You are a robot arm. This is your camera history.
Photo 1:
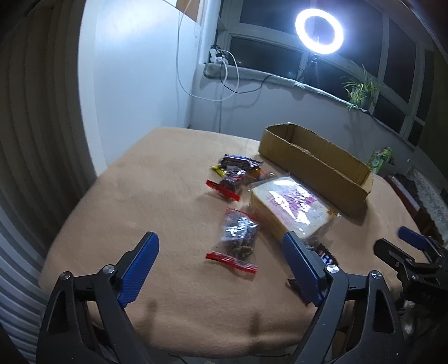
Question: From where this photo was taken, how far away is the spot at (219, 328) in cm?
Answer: roughly 11.8 centimetres

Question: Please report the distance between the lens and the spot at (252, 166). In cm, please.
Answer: roughly 27.9 centimetres

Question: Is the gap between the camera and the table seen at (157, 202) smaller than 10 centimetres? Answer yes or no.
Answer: no

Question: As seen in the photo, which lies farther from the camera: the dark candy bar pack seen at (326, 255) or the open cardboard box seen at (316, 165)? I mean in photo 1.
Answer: the open cardboard box

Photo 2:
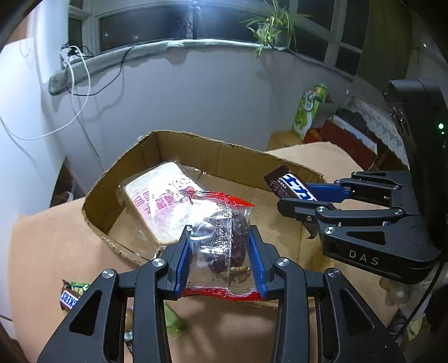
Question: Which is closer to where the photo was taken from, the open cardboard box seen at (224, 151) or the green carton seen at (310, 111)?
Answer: the open cardboard box

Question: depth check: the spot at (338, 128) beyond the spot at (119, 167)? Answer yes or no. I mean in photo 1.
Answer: yes

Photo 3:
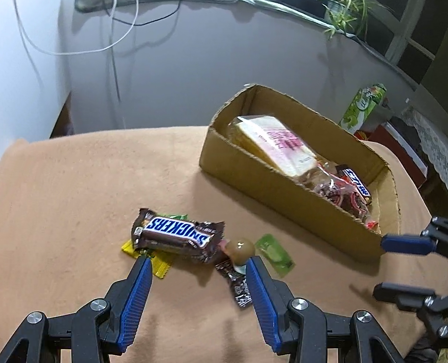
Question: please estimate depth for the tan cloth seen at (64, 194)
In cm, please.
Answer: roughly 20.0 centimetres

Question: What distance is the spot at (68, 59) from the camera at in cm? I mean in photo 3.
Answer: roughly 46.4 centimetres

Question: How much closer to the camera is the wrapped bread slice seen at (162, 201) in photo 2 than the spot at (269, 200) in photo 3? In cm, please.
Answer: 6.7 centimetres

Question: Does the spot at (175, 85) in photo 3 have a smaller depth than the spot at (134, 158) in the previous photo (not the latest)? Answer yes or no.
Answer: no

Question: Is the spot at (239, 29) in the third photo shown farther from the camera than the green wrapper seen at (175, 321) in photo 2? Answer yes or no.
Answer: yes

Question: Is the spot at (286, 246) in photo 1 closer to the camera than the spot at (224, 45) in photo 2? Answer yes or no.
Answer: yes

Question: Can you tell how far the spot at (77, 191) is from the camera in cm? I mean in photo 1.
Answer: roughly 29.3 centimetres

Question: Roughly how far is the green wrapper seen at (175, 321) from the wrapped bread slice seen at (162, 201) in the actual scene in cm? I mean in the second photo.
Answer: roughly 13.2 centimetres

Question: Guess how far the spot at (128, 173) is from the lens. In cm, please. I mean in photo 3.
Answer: roughly 23.9 centimetres

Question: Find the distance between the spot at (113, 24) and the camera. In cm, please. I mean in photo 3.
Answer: roughly 44.3 centimetres

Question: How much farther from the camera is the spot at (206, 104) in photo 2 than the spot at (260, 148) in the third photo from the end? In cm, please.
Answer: 22.7 centimetres

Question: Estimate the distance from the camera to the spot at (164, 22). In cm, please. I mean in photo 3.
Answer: roughly 48.9 centimetres

